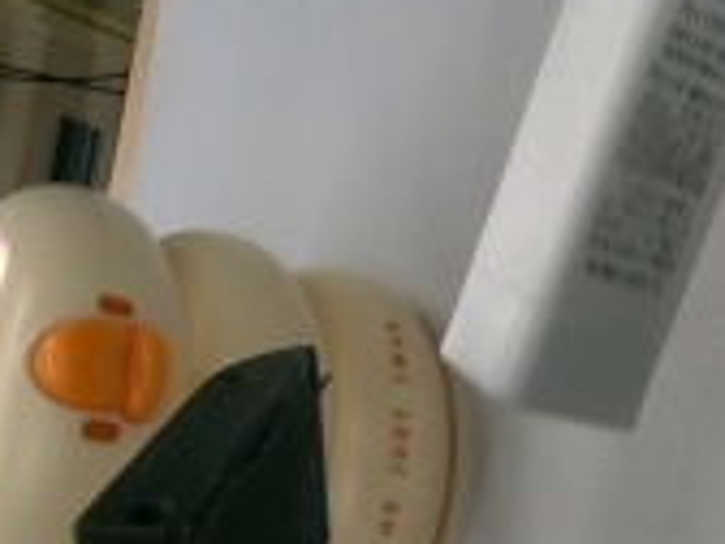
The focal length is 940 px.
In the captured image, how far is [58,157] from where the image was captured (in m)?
1.507

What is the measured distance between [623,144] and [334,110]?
8.74 inches

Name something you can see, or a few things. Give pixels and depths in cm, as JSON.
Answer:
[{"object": "tube", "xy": [645, 161], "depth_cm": 10.3}]

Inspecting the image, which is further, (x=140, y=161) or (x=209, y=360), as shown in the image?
(x=140, y=161)

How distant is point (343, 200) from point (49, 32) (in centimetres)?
133.1

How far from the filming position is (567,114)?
4.15 inches

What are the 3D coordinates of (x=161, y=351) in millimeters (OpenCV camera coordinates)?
(-34, 14, 173)

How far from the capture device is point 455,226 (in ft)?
0.794

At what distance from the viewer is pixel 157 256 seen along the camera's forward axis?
193 mm

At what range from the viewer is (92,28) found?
1.537m

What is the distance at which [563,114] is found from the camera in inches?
4.17

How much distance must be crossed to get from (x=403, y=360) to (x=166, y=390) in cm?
5.8

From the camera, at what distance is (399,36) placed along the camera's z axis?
29.5 centimetres

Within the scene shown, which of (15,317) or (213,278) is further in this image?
(213,278)

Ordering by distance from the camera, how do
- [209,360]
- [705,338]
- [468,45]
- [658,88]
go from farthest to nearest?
[468,45] → [209,360] → [705,338] → [658,88]

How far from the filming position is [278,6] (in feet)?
1.264

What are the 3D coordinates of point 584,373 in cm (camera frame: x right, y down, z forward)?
(2.5, 1.1, 10.3)

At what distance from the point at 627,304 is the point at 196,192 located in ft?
1.045
